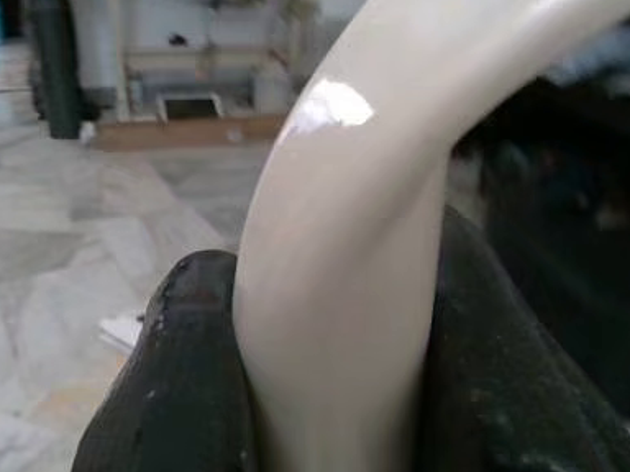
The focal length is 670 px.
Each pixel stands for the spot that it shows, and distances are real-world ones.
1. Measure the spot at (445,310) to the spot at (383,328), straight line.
Measured in 3D, the distance from the spot at (445,310) to the spot at (383,328) is 1.1 cm.
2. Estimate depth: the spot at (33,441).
The estimated depth of the spot at (33,441) from the camera is 105.1 cm.
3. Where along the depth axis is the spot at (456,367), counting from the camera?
Judging by eye, the spot at (456,367) is 6.4 cm from the camera.
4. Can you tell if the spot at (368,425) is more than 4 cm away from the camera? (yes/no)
yes
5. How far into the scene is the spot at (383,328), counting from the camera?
The spot at (383,328) appears at a camera distance of 6.2 cm.
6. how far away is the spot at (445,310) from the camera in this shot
In camera coordinates, the spot at (445,310) has a depth of 7.0 cm.
